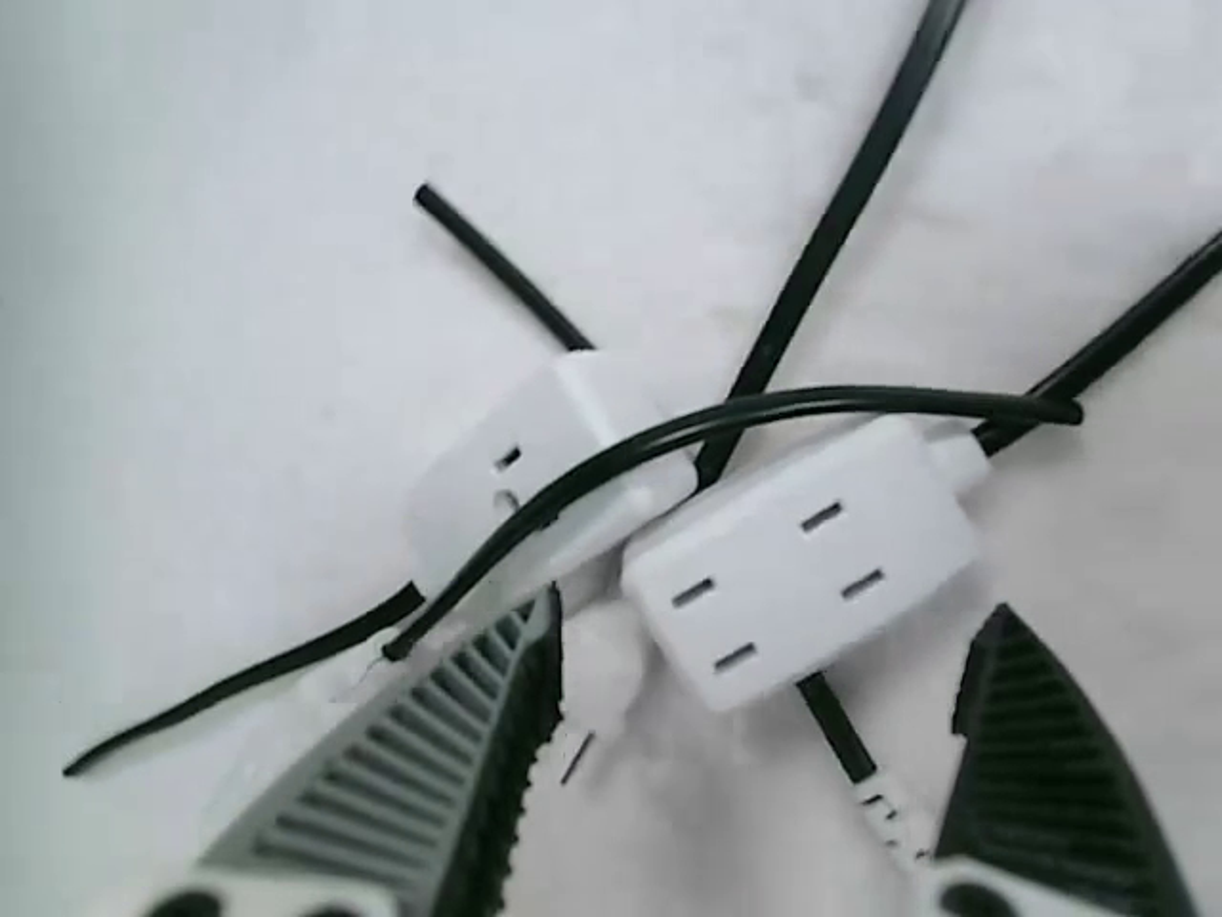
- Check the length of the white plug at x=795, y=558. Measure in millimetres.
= 62
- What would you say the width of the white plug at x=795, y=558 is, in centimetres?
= 3.1
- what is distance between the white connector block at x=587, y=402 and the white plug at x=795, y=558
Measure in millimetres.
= 45
